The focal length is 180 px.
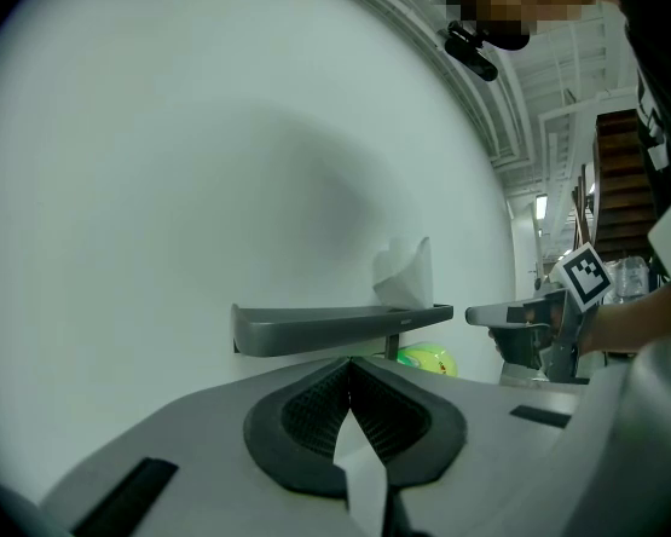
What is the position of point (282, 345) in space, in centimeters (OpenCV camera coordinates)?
(-3.2, 4.6, 10.4)

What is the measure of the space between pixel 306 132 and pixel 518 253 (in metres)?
3.976

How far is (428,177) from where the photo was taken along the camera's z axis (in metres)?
0.435

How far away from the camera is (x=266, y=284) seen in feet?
0.645

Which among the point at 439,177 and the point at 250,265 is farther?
the point at 439,177

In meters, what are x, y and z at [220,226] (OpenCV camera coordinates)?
(-0.120, -0.043, 0.172)

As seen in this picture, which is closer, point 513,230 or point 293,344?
point 293,344

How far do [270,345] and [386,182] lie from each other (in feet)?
1.108

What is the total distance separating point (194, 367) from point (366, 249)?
0.269m

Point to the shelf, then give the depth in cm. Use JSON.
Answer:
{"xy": [324, 325], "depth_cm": 12.2}

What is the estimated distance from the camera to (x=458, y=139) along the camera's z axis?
0.723 metres

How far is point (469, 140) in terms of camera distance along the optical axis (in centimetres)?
92.4

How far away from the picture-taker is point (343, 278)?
0.255m

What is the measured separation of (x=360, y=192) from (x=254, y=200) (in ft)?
0.555

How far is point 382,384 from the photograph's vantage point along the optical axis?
75 mm

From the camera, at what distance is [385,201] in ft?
1.041

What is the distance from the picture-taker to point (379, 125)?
33.2cm

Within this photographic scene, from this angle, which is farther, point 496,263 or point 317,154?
point 496,263
